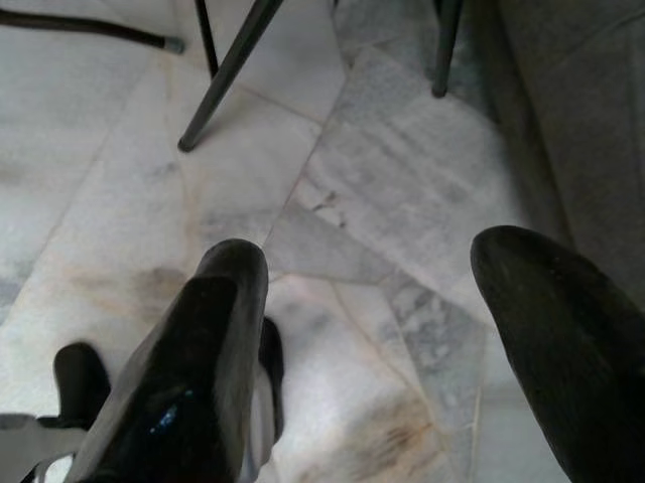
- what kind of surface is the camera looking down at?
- A pale stone floor, likely marble.
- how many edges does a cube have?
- A cube has 12 edges.
- Tell me if the spot at pixel [308, 196] is nearer to the camera than 31 cm. Return JSON.
- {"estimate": false}
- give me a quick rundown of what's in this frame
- Two dark, rounded gripper fingers reach in from the bottom and right over a light, veined stone floor. Thin dark metal legs, probably from furniture, stand at the top. A large dark grey shape fills the upper right, and there are smaller black and grey parts at the lower left.
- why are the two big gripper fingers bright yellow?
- They're black, not yellow.
